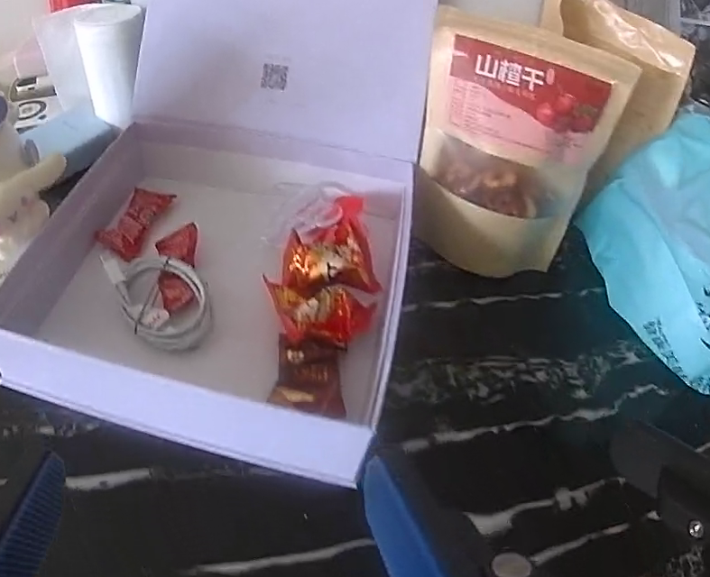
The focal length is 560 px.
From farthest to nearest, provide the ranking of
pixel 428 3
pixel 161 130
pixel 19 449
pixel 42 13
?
pixel 42 13 > pixel 161 130 > pixel 428 3 > pixel 19 449

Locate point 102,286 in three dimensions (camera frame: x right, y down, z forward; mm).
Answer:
(-164, -2, 336)

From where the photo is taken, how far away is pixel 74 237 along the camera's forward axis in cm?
32.9

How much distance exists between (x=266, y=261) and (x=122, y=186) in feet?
0.418

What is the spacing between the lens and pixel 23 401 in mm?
273

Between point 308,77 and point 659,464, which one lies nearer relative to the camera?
point 659,464

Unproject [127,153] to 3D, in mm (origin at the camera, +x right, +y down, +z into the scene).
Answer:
(-167, -104, 383)

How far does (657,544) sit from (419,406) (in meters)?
0.177

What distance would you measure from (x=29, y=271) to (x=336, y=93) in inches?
9.31

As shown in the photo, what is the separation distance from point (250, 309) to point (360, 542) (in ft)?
0.518

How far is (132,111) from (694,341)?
437 millimetres

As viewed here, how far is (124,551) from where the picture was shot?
0.753 feet

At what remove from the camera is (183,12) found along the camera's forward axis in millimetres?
363

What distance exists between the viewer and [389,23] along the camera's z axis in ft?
1.181

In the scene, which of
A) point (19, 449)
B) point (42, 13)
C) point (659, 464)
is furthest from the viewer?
point (42, 13)

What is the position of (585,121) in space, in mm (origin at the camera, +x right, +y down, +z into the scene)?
(153, -104, 324)

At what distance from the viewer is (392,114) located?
37.5 cm

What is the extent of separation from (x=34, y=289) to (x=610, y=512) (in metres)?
0.369

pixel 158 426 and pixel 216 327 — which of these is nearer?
pixel 158 426

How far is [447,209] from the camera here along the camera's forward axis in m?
0.380

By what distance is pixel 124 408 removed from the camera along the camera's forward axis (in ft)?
0.871

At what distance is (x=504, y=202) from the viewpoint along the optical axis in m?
0.362

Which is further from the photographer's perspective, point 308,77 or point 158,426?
point 308,77
